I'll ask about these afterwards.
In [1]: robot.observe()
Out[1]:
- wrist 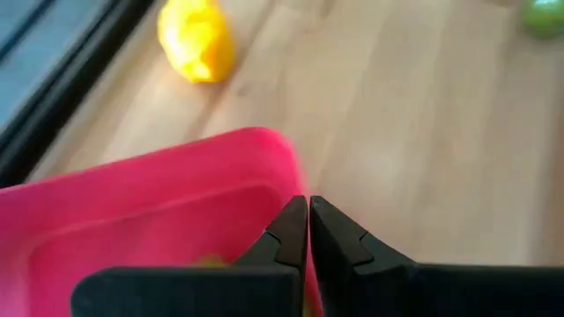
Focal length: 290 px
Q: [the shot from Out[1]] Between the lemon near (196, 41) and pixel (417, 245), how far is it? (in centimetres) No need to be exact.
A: Straight line: 19 centimetres.
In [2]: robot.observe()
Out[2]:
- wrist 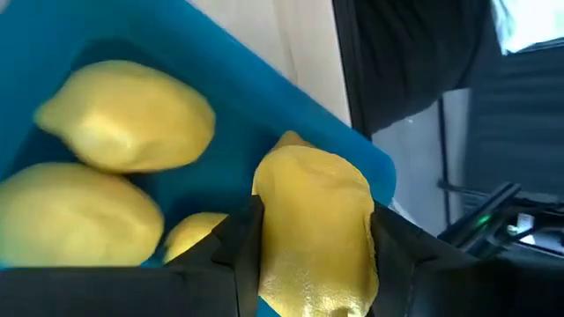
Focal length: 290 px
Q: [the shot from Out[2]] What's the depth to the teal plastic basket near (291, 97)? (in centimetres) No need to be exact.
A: Close to 16 centimetres.
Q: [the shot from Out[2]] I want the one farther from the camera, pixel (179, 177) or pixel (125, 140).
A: It's pixel (179, 177).
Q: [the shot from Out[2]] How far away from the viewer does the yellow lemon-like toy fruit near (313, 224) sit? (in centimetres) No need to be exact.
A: Roughly 9 centimetres from the viewpoint.
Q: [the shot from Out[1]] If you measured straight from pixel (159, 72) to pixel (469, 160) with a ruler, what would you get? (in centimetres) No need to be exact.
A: About 23 centimetres, straight-line.
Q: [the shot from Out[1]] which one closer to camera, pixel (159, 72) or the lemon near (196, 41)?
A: The closer one is the lemon near (196, 41).
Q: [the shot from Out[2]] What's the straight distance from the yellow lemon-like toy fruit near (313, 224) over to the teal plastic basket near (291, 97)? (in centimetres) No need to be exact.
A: roughly 9 centimetres
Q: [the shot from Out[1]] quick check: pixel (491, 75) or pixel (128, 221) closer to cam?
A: Pixel (128, 221) is the nearer one.
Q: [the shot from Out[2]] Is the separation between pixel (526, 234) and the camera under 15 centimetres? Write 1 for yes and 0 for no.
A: 0
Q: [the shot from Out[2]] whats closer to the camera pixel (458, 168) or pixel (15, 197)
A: It looks like pixel (15, 197) is nearer.
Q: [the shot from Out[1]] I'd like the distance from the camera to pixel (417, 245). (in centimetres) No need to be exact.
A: Approximately 18 centimetres.
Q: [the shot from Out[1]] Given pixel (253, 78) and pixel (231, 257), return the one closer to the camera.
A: That's pixel (231, 257).
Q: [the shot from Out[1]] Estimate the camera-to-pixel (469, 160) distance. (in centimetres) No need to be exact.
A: It's roughly 19 centimetres from the lens.
